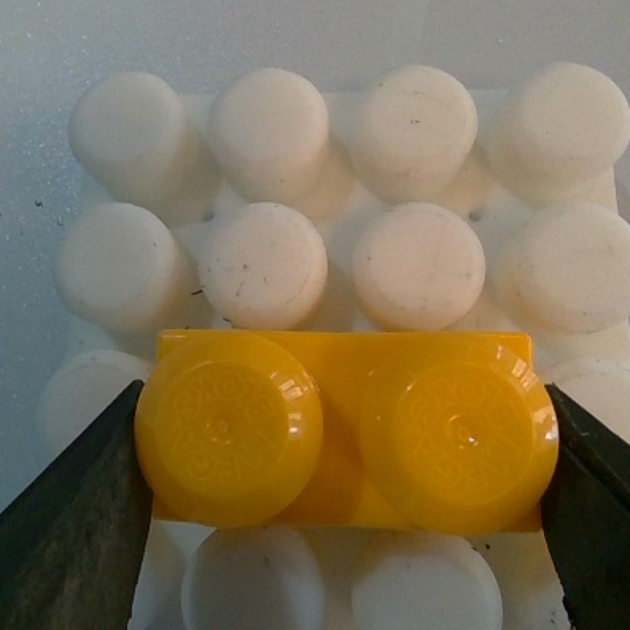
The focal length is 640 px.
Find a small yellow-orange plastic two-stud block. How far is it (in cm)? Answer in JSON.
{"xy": [269, 428], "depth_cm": 8.1}
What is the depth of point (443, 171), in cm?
11.9
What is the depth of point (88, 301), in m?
0.118
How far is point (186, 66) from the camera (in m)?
0.159
